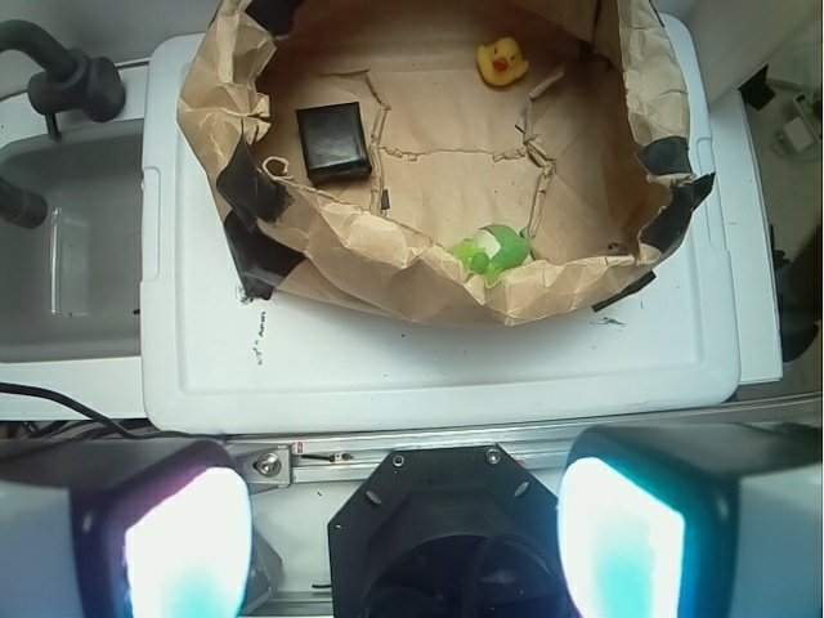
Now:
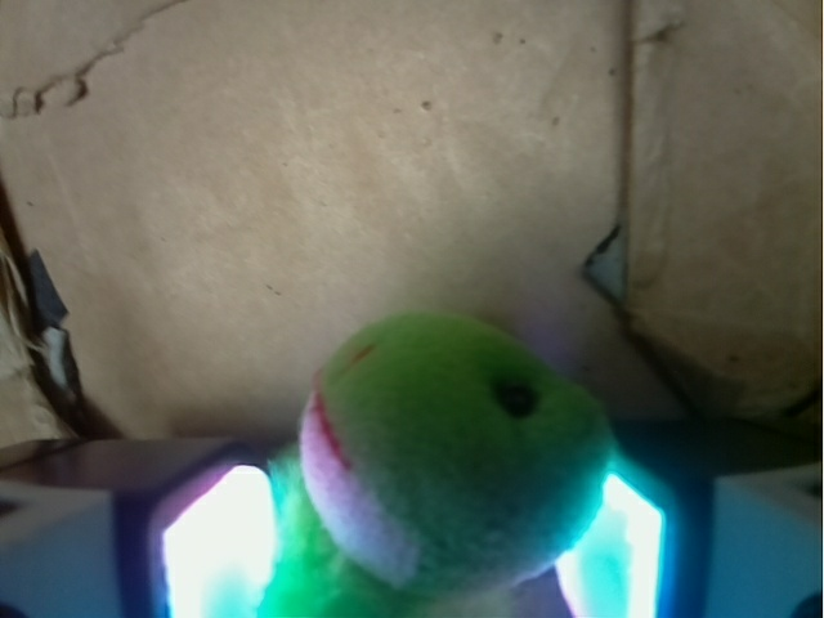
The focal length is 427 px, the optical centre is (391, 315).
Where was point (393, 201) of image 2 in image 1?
[482, 208]
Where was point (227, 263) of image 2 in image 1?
[439, 209]
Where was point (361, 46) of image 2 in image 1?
[484, 175]
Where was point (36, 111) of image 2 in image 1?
[399, 157]
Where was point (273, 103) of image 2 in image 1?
[462, 180]
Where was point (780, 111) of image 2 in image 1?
[566, 212]
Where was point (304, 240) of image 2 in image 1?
[459, 210]
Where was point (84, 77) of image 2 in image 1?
[417, 156]
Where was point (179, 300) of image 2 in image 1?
[422, 214]
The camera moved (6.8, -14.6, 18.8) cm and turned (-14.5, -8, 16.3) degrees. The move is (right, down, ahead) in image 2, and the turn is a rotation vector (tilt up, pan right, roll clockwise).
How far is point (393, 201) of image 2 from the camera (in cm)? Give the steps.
Same point in image 1: (482, 208)
Lens distortion: small
With the camera's turn undone = (482, 208) rotated by (14.5, 8, -16.3) degrees = (504, 42)
Disparity in y = 42 - 201 = -159 px
Pixels from centre = 42 - 315 = -273 px
Depth = (focal length * move down - pixels from centre * move ahead) / disparity = (427 * (-14.6) - (-273) * 18.8) / (-159) = (-6234.2 - (-5132.4)) / (-159) = -1101.8 / (-159) = 6.9 cm
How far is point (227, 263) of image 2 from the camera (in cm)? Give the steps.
Same point in image 1: (439, 209)
Lens distortion: small
With the camera's turn undone = (439, 209) rotated by (14.5, 8, -16.3) degrees = (456, 61)
Disparity in x = 456 - 227 = 229 px
Pixels from centre = 456 - 391 = 65 px
Depth = (focal length * move right - pixels from centre * move ahead) / disparity = (427 * 6.8 - 65 * 18.8) / 229 = (2903.6 - 1222) / 229 = 1681.6 / 229 = 7.3 cm
